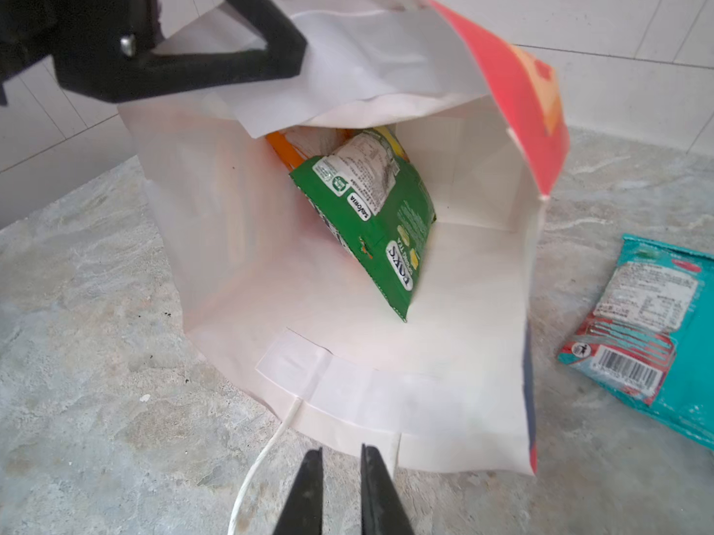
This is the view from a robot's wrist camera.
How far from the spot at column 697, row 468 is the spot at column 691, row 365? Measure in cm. Roughly 6 cm
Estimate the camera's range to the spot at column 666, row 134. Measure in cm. Roughly 44 cm
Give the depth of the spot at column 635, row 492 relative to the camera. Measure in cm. Roughly 21 cm
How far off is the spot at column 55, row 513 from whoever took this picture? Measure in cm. Roughly 23 cm
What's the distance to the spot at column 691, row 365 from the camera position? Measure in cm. Roughly 23 cm
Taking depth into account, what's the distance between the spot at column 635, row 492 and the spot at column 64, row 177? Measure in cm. Roughly 82 cm
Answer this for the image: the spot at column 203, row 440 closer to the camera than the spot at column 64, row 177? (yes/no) Yes
